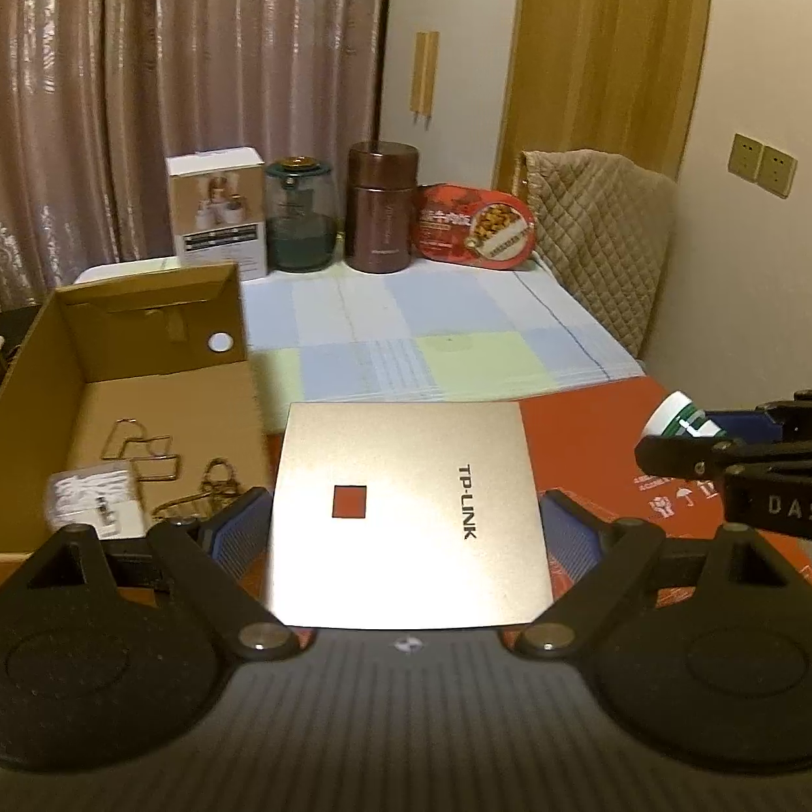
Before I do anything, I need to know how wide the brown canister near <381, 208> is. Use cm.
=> approximately 11 cm
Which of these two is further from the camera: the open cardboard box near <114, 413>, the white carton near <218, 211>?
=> the white carton
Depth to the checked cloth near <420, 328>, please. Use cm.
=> approximately 64 cm
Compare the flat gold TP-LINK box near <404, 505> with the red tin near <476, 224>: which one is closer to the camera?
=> the flat gold TP-LINK box
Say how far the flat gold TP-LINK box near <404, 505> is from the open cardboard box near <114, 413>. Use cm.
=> approximately 44 cm
